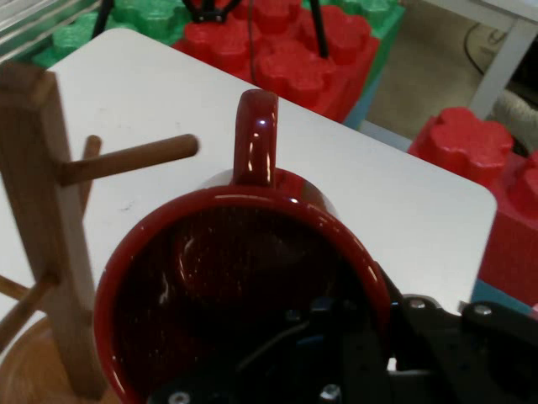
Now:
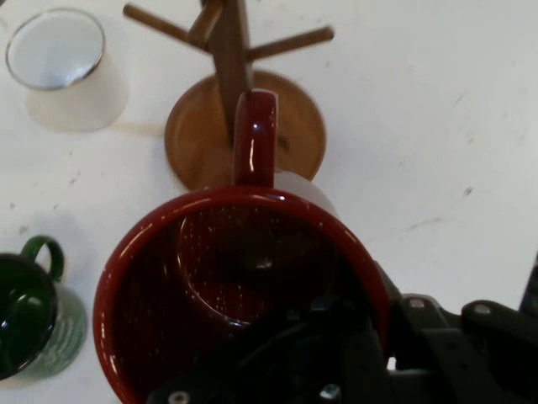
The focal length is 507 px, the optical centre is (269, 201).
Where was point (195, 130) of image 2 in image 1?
[37, 370]
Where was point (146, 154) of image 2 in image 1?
out of view
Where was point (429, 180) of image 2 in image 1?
out of view
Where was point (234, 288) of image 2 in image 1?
moved
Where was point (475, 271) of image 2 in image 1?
out of view
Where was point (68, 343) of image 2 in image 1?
out of view
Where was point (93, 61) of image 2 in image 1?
out of view
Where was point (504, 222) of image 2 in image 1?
out of view
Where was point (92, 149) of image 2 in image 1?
out of view
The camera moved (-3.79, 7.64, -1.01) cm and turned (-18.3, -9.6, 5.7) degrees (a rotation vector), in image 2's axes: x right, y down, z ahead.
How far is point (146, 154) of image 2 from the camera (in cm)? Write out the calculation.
In image 1: out of view, so can't triangulate
Depth: about 48.4 cm
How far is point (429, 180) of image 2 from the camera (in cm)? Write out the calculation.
In image 1: out of view, so can't triangulate
Depth: about 45.8 cm
